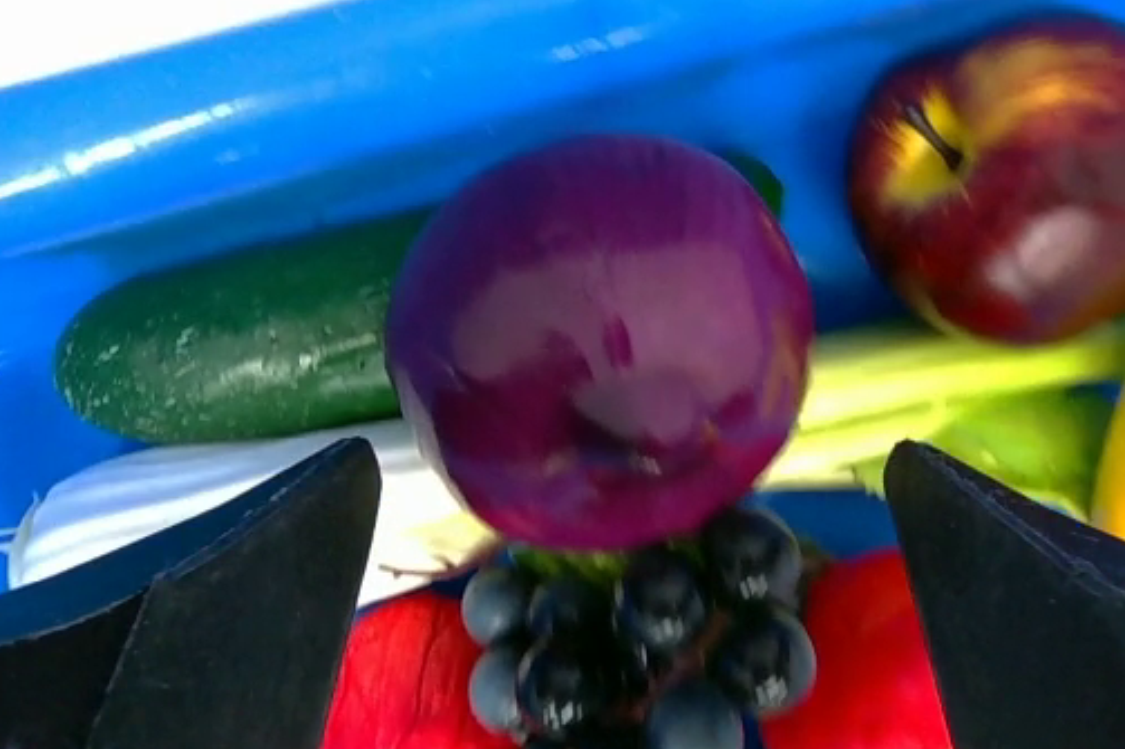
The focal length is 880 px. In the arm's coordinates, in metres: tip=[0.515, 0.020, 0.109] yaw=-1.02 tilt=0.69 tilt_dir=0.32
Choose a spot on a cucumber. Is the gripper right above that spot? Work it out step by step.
Cucumber: at (233, 349)
Going straight down, the gripper lands at: (638, 469)
Error right in the image ≈ -0.078 m
Error up in the image ≈ 0.012 m
Image right, in the arm's axes = (cos(yaw), sin(yaw)) = (cos(-1.02), sin(-1.02)) = (0.523, -0.852)
Image up, in the arm's axes = (-sin(yaw), cos(yaw)) = (0.852, 0.523)
Move = error right · image right + error up · image up = -0.078 · (0.523, -0.852) + 0.012 · (0.852, 0.523) = (-0.031, 0.073) m
New position = tip + move = (0.515, 0.020) + (-0.031, 0.073) = (0.484, 0.093) m
Distance to move = √((-0.031)² + 0.073²) = 0.079 m
Lined up (within 0.02 m)? 0.079 ≥ 0.02, so no
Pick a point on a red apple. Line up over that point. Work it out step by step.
Red apple: at (1027, 171)
Going straight down, the gripper lands at: (638, 469)
Error right in the image ≈ 0.082 m
Error up in the image ≈ 0.052 m
Image right, in the arm's axes = (cos(yaw), sin(yaw)) = (cos(-1.02), sin(-1.02)) = (0.523, -0.852)
Image up, in the arm's axes = (-sin(yaw), cos(yaw)) = (0.852, 0.523)
Move = error right · image right + error up · image up = 0.082 · (0.523, -0.852) + 0.052 · (0.852, 0.523) = (0.087, -0.043) m
New position = tip + move = (0.515, 0.020) + (0.087, -0.043) = (0.602, -0.023) m
Distance to move = √(0.087² + (-0.043)²) = 0.097 m
Lined up to begin with (within 0.02 m)? 0.097 ≥ 0.02, so no
